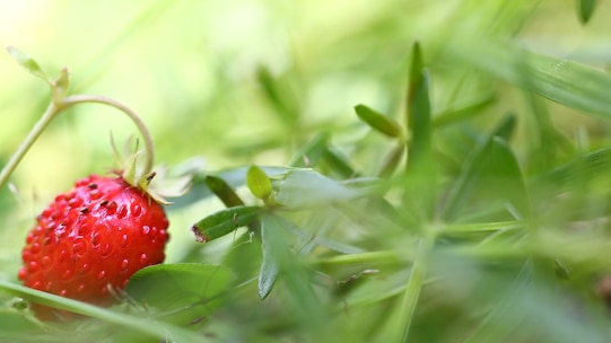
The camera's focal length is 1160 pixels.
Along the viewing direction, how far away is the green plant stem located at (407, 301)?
around 11 centimeters
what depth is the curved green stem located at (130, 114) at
around 12 centimeters
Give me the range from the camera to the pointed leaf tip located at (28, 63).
around 12 centimeters
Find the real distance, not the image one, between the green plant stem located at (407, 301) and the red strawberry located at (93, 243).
around 3 centimeters
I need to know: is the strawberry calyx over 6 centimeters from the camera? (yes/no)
yes
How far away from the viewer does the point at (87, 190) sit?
around 12 centimeters
